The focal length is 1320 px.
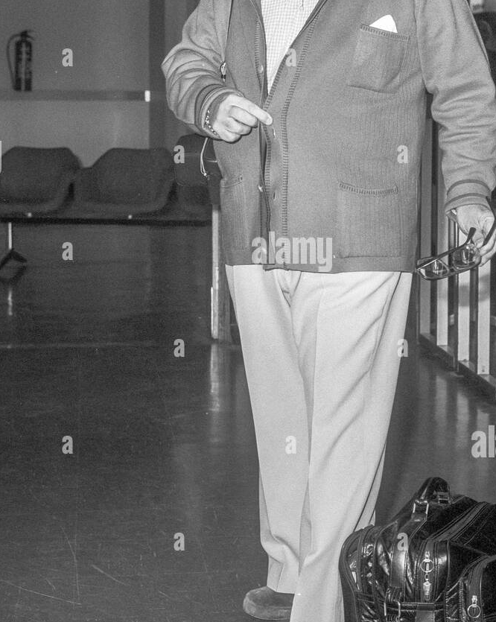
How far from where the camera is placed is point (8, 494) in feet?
12.3

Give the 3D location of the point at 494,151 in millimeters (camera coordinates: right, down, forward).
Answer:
(463, -299, 2459)

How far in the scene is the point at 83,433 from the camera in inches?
175

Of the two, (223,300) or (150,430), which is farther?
(223,300)

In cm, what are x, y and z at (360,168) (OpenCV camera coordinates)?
(21, -26, 244)

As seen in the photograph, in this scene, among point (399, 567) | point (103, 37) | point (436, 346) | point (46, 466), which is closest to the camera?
point (399, 567)

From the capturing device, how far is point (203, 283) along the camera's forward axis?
8.31m

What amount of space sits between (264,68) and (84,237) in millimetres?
8796

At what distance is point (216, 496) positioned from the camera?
12.2 feet

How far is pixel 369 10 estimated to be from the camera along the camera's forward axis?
2.41 metres

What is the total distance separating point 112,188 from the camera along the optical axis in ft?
28.3

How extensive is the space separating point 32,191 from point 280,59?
19.6 ft

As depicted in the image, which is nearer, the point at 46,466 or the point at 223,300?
the point at 46,466

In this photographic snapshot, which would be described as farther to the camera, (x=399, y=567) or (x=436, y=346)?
(x=436, y=346)

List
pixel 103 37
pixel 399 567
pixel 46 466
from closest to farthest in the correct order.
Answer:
pixel 399 567 → pixel 46 466 → pixel 103 37

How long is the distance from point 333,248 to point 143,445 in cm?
199

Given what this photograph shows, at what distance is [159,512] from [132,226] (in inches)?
349

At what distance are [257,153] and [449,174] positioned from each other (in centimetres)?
37

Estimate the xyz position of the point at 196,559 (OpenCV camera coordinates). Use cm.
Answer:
(-12, 60, 319)

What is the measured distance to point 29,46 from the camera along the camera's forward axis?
649 inches

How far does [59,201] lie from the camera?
8.15 metres

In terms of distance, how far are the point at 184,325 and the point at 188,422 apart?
2.08 m

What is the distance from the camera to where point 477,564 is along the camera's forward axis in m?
2.37
